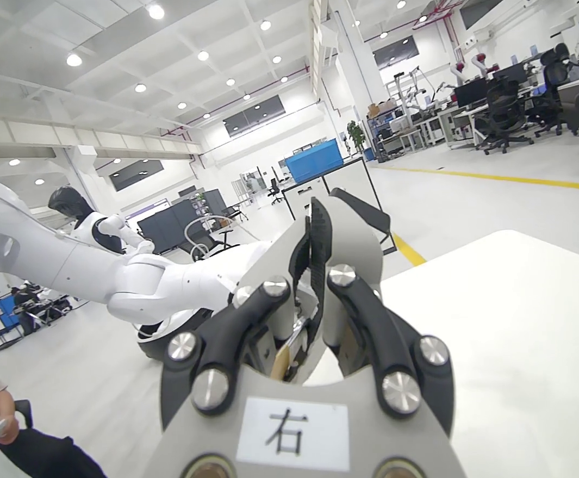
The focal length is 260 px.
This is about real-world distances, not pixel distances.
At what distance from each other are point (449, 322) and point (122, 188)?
774.8 centimetres

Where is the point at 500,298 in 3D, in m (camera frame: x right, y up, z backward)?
(0.358, -0.101, -0.422)

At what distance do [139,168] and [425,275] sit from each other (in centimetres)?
752.6

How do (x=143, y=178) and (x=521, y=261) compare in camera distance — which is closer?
(x=521, y=261)

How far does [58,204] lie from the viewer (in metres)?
1.785

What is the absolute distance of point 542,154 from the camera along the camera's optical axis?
2.786 meters

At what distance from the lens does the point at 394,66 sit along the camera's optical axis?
20.844 feet

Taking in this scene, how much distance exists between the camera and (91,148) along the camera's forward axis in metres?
5.571

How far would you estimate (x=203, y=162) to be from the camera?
6.823 meters

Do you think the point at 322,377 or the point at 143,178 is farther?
the point at 143,178

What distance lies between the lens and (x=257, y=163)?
6.823 metres

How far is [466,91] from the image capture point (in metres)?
3.939

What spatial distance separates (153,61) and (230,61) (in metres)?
1.723

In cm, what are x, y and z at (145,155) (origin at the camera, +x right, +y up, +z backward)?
(-372.2, 218.9, -664.7)

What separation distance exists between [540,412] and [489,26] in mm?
8768

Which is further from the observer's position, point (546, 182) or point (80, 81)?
point (80, 81)

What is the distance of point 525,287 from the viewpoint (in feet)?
1.351

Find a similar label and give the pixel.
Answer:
(292, 434)
